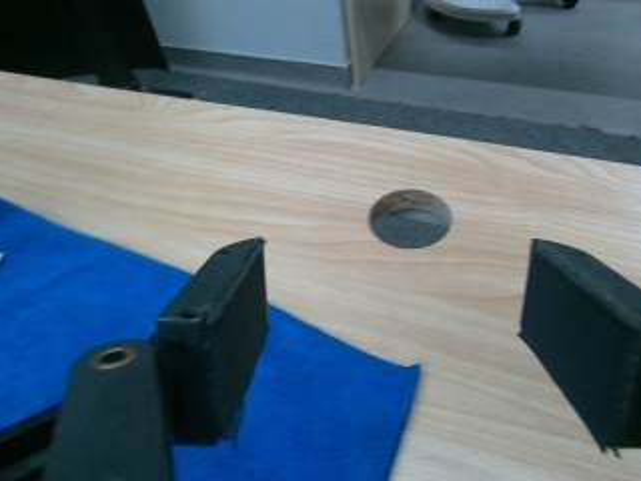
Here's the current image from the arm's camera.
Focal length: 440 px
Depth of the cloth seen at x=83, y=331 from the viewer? 0.238 m
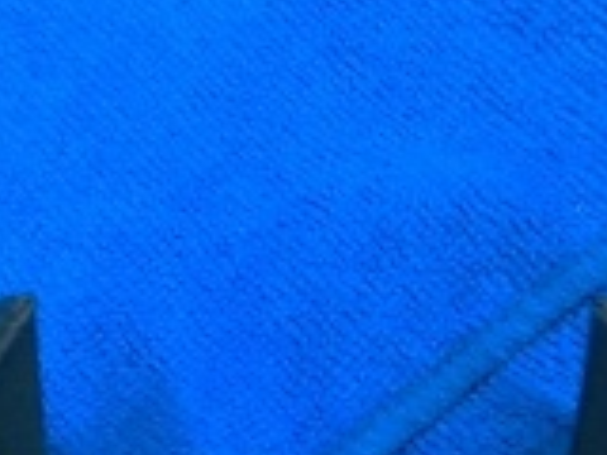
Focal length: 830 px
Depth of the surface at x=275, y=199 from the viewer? 0.129 m
